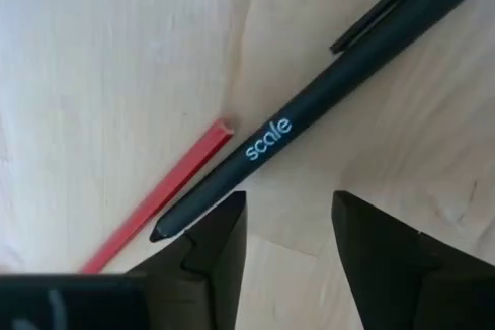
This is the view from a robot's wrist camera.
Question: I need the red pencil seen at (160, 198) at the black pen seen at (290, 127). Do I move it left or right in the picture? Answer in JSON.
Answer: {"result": "right"}

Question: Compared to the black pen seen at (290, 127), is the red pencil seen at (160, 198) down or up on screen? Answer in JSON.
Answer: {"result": "down"}

